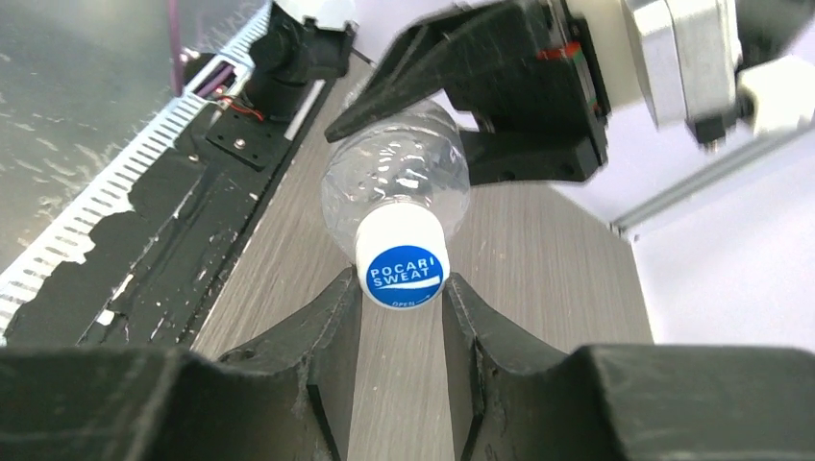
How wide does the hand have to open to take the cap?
About 28 mm
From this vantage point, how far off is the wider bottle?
About 162 mm
